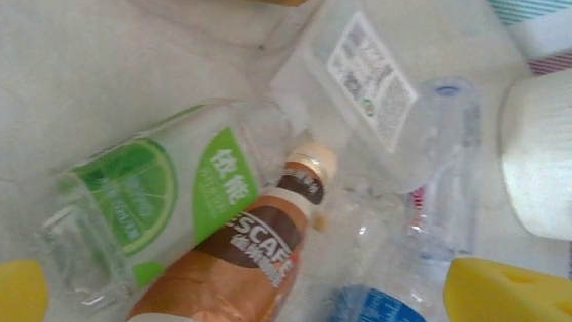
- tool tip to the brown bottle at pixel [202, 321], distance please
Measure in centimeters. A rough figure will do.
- 9 centimeters
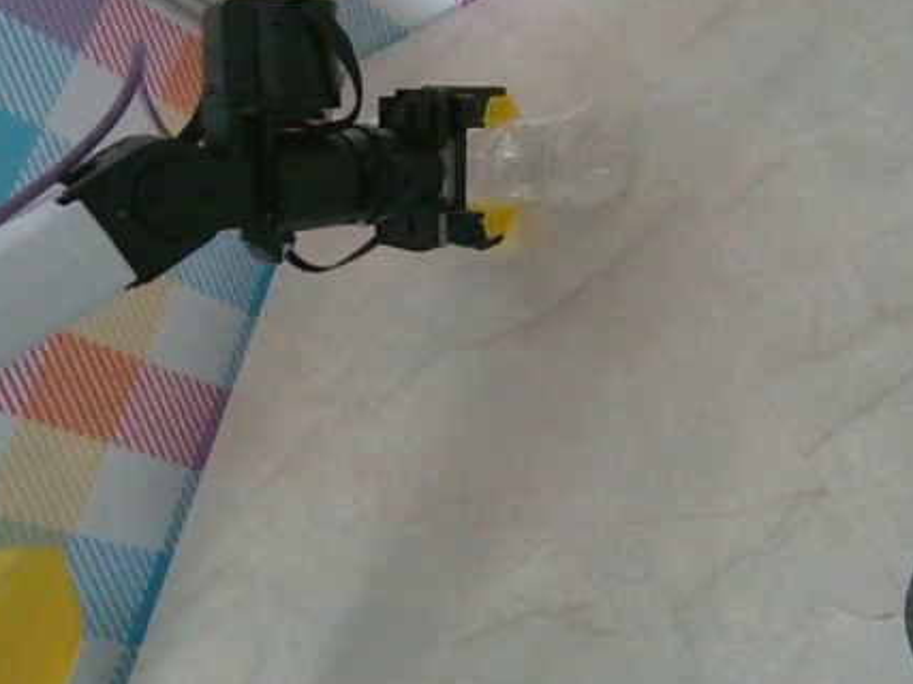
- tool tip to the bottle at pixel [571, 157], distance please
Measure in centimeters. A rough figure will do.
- 44 centimeters
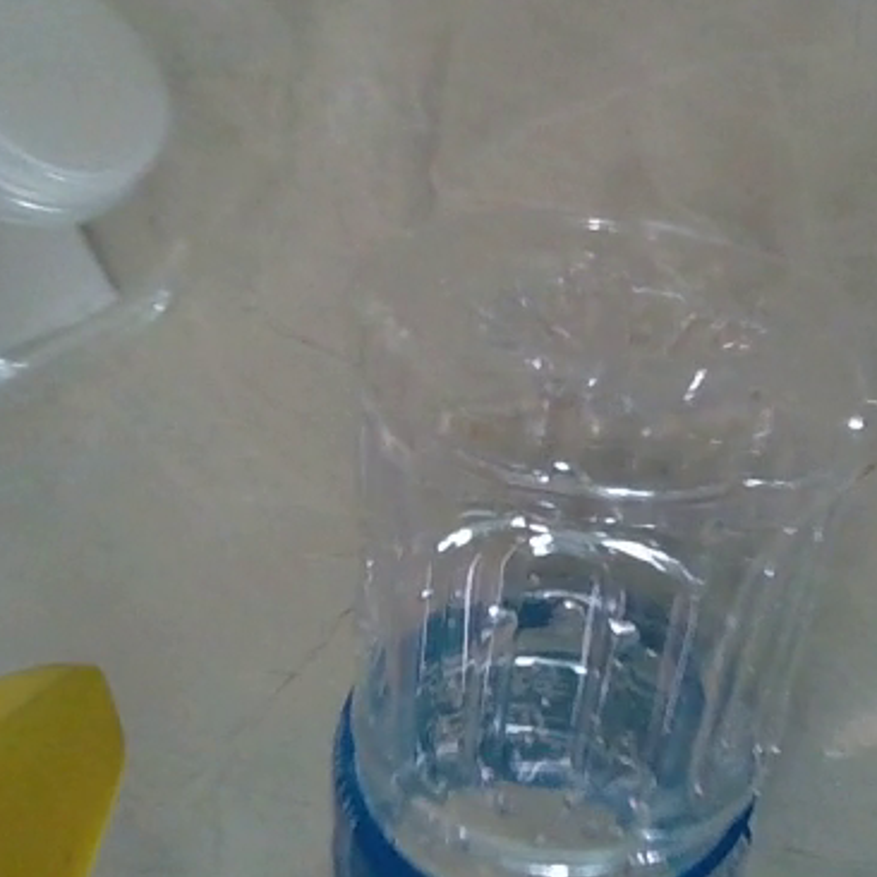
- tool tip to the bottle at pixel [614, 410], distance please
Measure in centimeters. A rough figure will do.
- 7 centimeters
